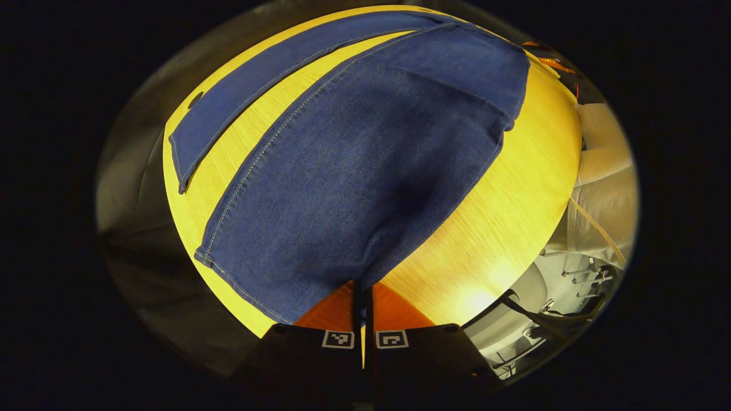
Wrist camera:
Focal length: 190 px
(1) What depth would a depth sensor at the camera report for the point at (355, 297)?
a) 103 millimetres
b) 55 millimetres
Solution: a) 103 millimetres
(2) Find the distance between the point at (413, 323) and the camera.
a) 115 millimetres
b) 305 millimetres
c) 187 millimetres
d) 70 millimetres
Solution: d) 70 millimetres
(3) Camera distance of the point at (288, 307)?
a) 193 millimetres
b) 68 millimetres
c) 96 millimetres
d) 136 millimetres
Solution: d) 136 millimetres
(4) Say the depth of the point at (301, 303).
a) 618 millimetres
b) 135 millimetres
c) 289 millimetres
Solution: b) 135 millimetres
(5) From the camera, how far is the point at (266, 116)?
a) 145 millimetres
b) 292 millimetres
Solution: a) 145 millimetres
